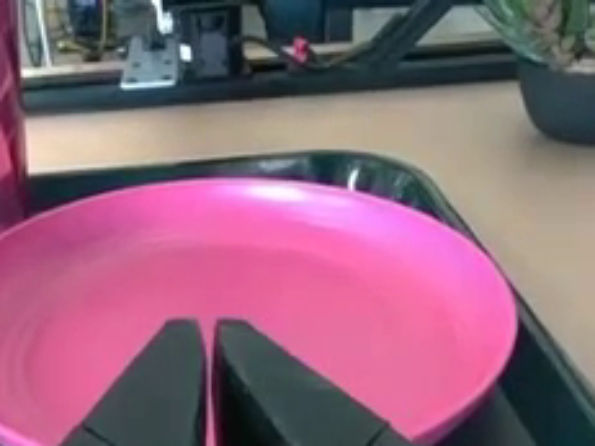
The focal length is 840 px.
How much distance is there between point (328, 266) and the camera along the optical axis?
1.447ft

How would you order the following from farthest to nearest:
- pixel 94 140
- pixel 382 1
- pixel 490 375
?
pixel 382 1 → pixel 94 140 → pixel 490 375

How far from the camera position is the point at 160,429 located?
7.2 cm

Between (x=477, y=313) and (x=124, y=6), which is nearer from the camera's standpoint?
(x=477, y=313)

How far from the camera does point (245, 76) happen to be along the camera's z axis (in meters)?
0.78

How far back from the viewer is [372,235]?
1.472 feet

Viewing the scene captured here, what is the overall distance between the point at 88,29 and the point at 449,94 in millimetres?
347

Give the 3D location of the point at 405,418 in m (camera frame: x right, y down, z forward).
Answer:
(0.039, 0.074, 0.332)

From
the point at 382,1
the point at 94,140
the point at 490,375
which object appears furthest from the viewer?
the point at 382,1

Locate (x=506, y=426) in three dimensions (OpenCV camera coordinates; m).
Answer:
(0.081, 0.082, 0.361)

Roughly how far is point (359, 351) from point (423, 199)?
157 millimetres

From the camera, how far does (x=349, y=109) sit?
2.348 feet

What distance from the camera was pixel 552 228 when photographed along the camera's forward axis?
53.1 centimetres

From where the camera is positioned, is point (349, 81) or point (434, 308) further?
point (349, 81)

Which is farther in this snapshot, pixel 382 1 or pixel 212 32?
pixel 382 1

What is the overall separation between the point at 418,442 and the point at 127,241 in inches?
8.63

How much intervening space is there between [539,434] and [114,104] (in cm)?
50.8

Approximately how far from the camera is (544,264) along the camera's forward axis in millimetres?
492

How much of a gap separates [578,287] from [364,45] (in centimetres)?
41.7

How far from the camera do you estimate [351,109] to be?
715 mm

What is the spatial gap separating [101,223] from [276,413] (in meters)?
0.39

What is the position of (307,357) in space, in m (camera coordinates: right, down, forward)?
(0.003, 0.058, 0.374)

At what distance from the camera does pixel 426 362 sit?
0.37m
